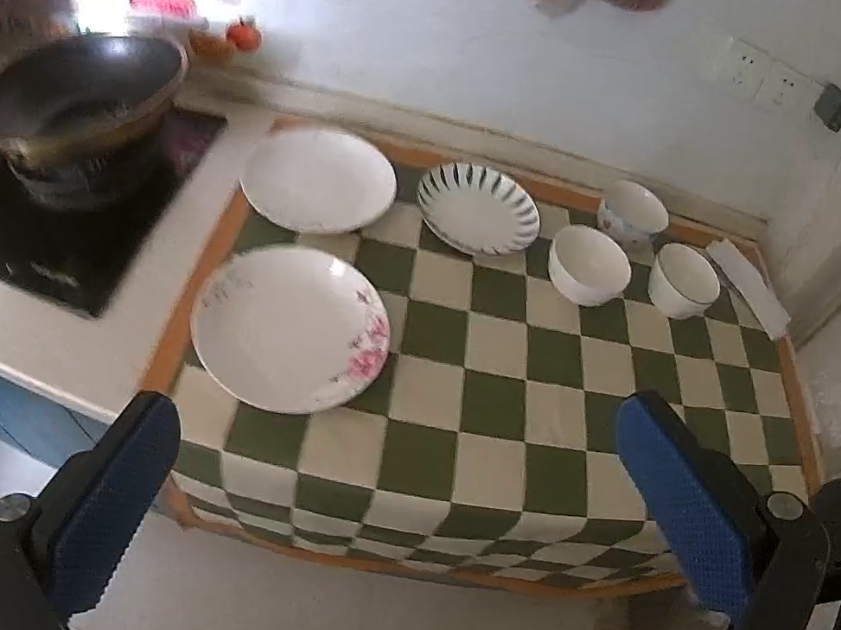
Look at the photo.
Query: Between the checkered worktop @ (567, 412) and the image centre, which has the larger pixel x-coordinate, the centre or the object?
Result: the object
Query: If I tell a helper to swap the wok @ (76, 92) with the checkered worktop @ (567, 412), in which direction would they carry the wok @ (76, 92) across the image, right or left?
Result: right
